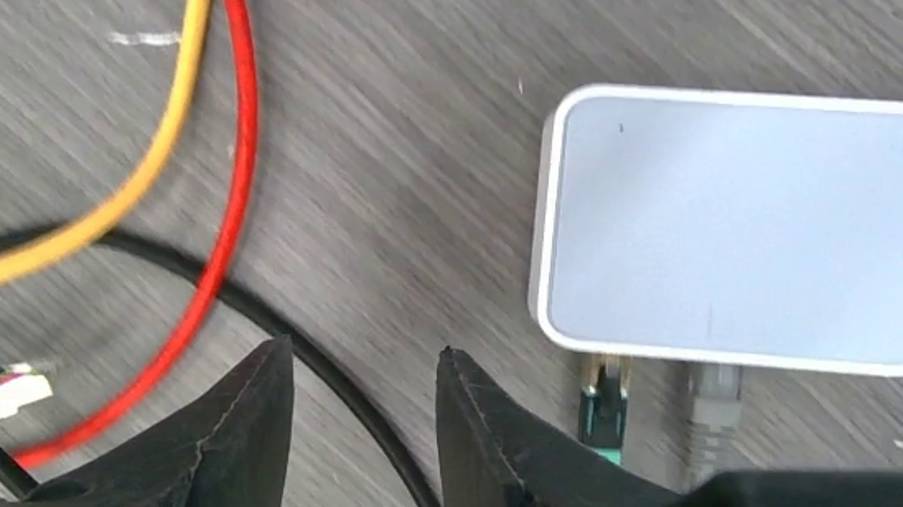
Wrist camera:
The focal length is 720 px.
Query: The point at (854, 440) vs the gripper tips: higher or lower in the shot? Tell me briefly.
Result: The point at (854, 440) is lower in the shot.
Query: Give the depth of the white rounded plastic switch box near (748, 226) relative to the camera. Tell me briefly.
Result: Roughly 184 mm.
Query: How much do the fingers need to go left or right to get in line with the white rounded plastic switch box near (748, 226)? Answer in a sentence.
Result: It's 101 mm to the right.
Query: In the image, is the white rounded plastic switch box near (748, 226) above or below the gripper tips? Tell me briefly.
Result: In the image, the white rounded plastic switch box near (748, 226) is above the gripper tips.
